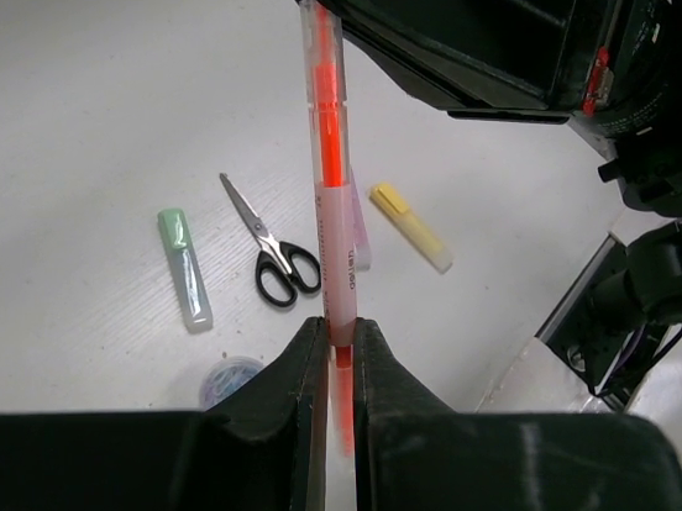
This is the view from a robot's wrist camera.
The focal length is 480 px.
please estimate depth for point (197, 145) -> 0.512 meters.
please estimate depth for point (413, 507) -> 0.030 meters.
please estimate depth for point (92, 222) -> 0.449 meters.
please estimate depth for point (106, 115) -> 0.500 meters.
